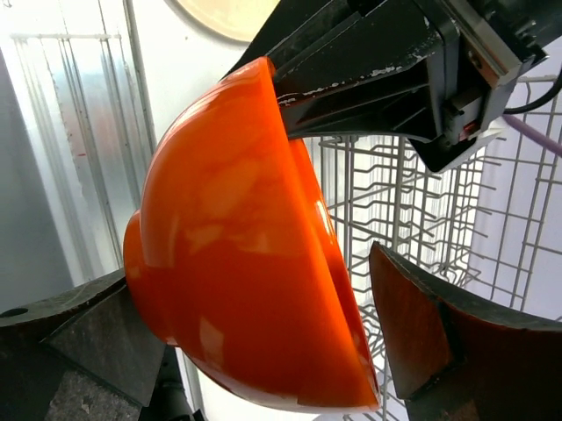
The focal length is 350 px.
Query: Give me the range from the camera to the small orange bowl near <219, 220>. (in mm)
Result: ~69 mm
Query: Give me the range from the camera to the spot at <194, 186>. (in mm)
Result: ~73 mm
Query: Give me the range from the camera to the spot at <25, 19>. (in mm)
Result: ~265 mm
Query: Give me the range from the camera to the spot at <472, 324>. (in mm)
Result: ~65 mm
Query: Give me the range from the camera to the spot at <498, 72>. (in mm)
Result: ~94 mm
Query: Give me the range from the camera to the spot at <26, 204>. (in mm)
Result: ~295 mm
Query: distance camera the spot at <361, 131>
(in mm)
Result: ~152 mm
